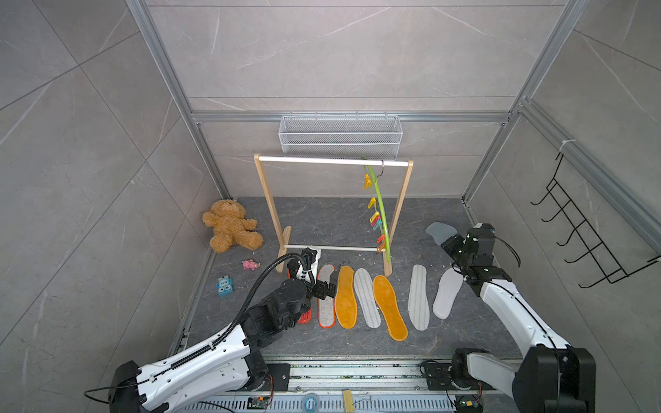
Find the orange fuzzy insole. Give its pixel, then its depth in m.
(385, 295), 0.914 m
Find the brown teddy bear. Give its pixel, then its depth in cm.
(228, 220), 104.1 cm
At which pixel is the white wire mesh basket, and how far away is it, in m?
(385, 132), 0.939 m
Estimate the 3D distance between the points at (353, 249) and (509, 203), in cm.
63.9
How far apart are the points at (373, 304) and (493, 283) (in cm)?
42.5
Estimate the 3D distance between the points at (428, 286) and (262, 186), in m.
0.693
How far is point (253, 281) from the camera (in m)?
0.954
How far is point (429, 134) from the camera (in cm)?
102.0
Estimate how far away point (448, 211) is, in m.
1.199
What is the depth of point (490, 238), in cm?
62.9
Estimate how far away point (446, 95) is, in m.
0.895
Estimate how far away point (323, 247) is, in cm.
105.0
